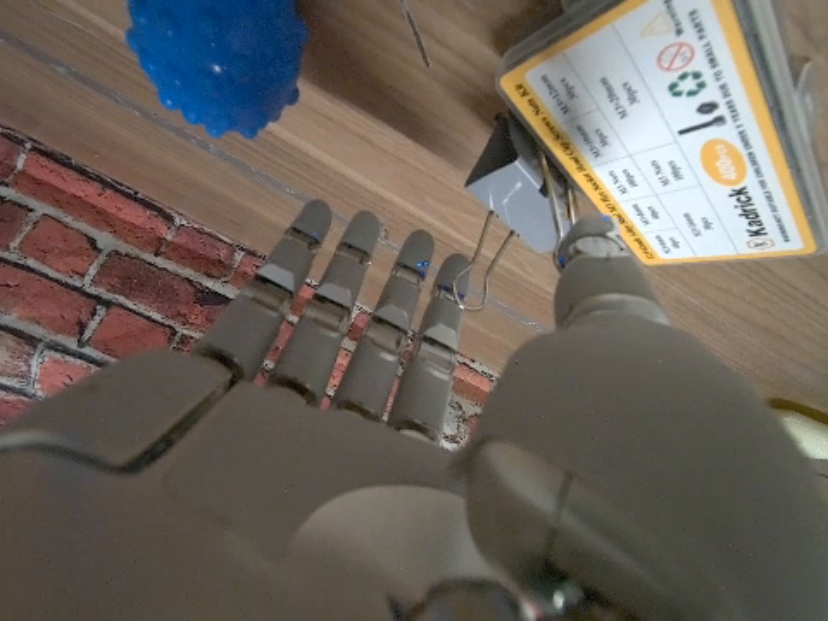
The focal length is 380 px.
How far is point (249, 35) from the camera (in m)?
0.13
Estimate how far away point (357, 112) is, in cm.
19.5
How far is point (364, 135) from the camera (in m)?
0.21
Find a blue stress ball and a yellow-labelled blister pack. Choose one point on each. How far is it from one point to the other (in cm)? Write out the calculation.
Blue stress ball: at (219, 62), depth ≈ 12.7 cm
Yellow-labelled blister pack: at (677, 118), depth ≈ 12.1 cm
Difference across the image ≈ 14.8 cm
Depth difference = 12.7 - 12.1 = 0.6 cm
Distance = √(difference across the image² + depth difference²) = √(14.8² + 0.6²) = 14.8 cm
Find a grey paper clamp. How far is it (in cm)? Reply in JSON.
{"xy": [513, 181], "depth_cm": 14.6}
